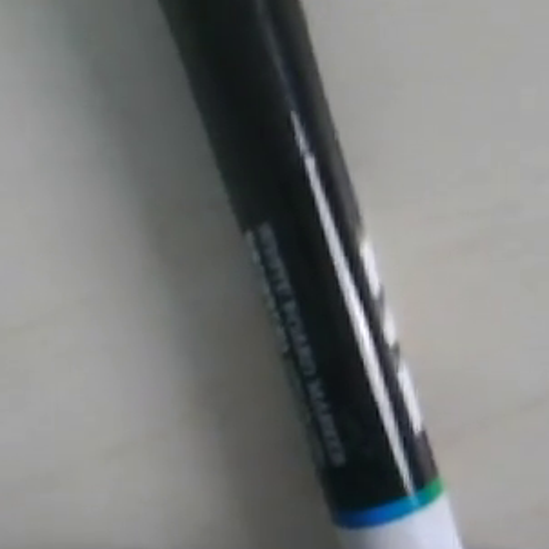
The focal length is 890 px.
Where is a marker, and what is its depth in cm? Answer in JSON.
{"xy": [248, 49], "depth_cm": 9.9}
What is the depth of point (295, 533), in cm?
12.2
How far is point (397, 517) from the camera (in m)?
0.108
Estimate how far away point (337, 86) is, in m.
0.109
